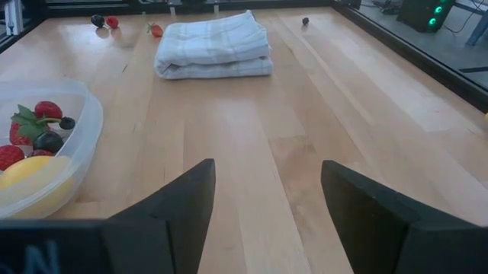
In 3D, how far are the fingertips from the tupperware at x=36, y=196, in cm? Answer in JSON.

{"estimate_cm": 17.0}

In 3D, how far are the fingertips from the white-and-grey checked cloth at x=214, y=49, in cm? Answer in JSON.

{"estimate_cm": 29.2}

